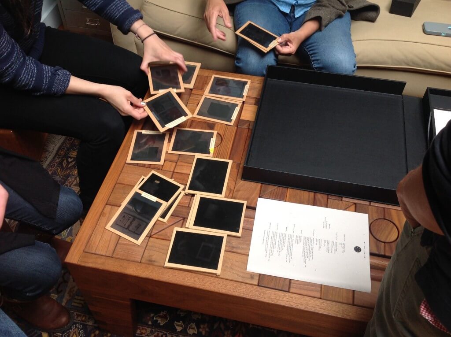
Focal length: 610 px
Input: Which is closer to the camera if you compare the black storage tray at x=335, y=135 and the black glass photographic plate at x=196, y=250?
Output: black glass photographic plate
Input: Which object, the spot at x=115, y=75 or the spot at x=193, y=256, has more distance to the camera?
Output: spot at x=115, y=75
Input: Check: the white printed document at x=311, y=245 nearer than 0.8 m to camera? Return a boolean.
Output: false
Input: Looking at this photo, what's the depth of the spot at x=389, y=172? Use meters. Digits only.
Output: 1.58
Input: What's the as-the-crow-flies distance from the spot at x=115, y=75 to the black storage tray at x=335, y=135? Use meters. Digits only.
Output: 0.68
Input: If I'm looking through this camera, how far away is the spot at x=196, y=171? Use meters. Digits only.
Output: 1.58
